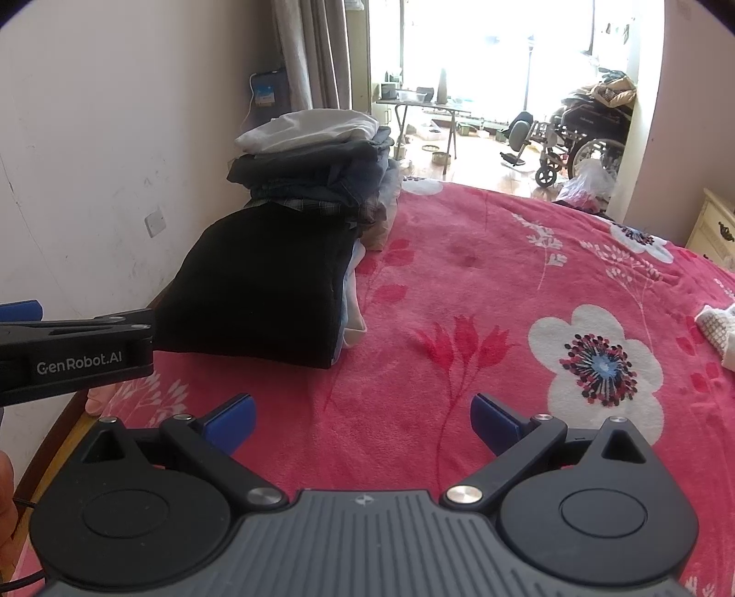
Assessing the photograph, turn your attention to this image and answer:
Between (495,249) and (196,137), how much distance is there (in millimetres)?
1215

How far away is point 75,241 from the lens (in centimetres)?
76.4

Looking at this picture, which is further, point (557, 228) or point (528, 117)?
point (528, 117)

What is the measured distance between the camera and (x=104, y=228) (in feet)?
2.82

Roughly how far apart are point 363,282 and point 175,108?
1.10 metres

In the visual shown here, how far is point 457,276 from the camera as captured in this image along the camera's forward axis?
0.52 meters

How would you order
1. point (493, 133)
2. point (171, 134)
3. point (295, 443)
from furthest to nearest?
point (493, 133)
point (171, 134)
point (295, 443)

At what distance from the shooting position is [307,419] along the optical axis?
339 millimetres

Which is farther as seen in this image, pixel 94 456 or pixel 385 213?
pixel 385 213

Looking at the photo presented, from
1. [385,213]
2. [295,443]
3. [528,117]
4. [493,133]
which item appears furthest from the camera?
[493,133]

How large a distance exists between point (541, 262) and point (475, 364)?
27.0cm

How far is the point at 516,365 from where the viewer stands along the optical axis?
1.270 feet

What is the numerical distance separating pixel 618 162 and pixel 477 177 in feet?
3.12

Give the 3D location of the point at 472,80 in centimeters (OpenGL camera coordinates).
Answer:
(97.4, 215.5, -248.5)

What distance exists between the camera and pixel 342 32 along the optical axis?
1.19 meters

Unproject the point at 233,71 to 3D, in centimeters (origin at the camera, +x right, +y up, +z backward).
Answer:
(-57.7, 107.3, -114.1)

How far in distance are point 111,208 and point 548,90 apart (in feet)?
10.88

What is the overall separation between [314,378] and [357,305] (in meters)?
0.12

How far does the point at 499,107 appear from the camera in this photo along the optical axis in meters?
2.56

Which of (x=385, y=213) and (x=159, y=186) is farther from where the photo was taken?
(x=159, y=186)

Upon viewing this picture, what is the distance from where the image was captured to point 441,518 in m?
0.05

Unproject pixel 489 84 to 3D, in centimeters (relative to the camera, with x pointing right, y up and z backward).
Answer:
(113.0, 211.9, -246.6)

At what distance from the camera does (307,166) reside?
0.47 metres
